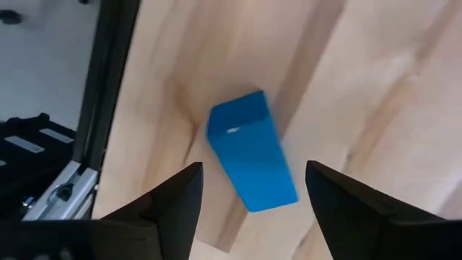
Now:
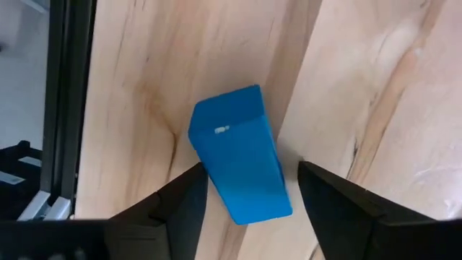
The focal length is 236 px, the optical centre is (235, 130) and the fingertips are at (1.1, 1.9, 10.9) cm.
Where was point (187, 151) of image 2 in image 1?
[203, 141]
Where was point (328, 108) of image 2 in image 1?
[331, 118]
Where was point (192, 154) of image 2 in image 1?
[207, 146]
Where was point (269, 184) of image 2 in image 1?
[276, 176]
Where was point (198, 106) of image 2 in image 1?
[215, 110]
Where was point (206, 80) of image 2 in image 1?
[226, 84]
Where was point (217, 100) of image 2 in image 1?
[231, 105]
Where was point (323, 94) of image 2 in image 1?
[328, 106]
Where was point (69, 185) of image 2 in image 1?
[97, 158]
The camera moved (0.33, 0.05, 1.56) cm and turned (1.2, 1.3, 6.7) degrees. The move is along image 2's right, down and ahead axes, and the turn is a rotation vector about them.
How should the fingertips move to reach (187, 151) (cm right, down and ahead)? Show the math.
Match in image 1: (203, 141)
Lens distortion: small, but there's too little parallax to triangulate reliably
Depth by eye ≈ 10.3 cm
Right of the camera = (x - centre x) · depth / focal length = (187 - 235) · 10.3 / 236 = -2.1 cm
Down from the camera = (y - centre y) · depth / focal length = (151 - 130) · 10.3 / 236 = 0.9 cm
Offset = (right, down, depth) - fingertips = (-2.1, 0.9, 10.3) - (1.1, 1.9, 10.9) = (-3.2, -1.0, -0.6) cm
Would the fingertips close on that exact spot? maybe
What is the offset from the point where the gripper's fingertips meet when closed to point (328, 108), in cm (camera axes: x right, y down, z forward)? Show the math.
Match in image 1: (331, 118)
Lens distortion: small
With the camera's turn undone = (331, 118) rotated by (-1.2, -1.3, -6.7) degrees = (323, 112)
Disparity in x = 323 - 328 = -5 px, too small to triangulate
Depth by eye ≈ 9.2 cm
Right of the camera = (x - centre x) · depth / focal length = (328 - 235) · 9.2 / 236 = 3.6 cm
Down from the camera = (y - centre y) · depth / focal length = (108 - 130) · 9.2 / 236 = -0.9 cm
Offset = (right, down, depth) - fingertips = (3.6, -0.9, 9.2) - (1.1, 1.9, 10.9) = (2.5, -2.8, -1.7) cm
Would the fingertips close on that exact spot? no
